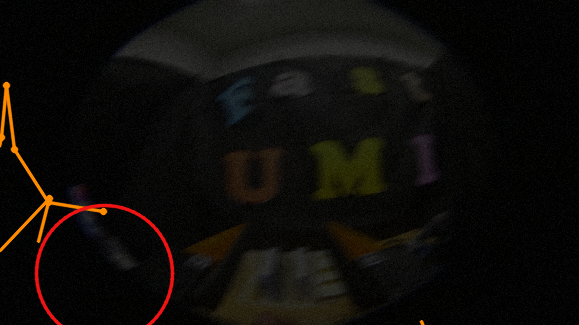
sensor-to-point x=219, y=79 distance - 76.7 cm
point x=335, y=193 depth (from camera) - 61.6 cm
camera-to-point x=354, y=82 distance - 62.6 cm
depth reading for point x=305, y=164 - 63.5 cm
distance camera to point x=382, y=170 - 59.0 cm
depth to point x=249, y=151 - 66.2 cm
